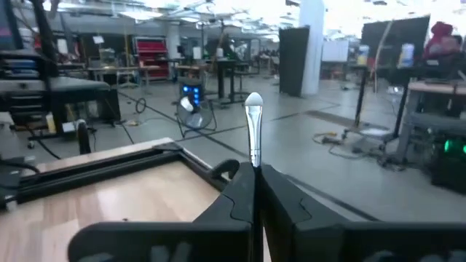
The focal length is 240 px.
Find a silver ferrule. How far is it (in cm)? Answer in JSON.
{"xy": [255, 160], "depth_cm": 10.2}
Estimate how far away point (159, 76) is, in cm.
560.9
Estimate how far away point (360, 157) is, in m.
2.61
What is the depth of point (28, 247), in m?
0.32
